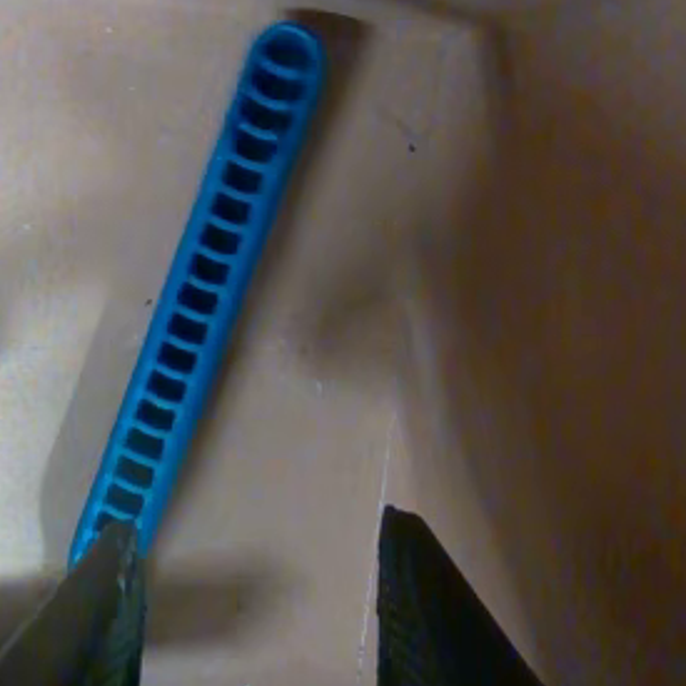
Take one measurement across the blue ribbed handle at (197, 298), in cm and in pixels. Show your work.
Real size ~ 1.2 cm
Endpoints: (165, 287), (238, 313)
Apparent size = sqrt((238 - 165)**2 + (313 - 287)**2) = 77 px
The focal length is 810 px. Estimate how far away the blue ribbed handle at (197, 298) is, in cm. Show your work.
Depth = focal length * real size / apparent size = 810 * 1.2 / 77 = 12.6 cm
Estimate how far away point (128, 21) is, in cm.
11.4
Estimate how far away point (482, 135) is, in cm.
11.9
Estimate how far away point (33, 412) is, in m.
0.12
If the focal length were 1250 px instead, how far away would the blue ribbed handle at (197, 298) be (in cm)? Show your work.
Depth = focal length * real size / apparent size = 1250 * 1.2 / 77 = 19.5 cm
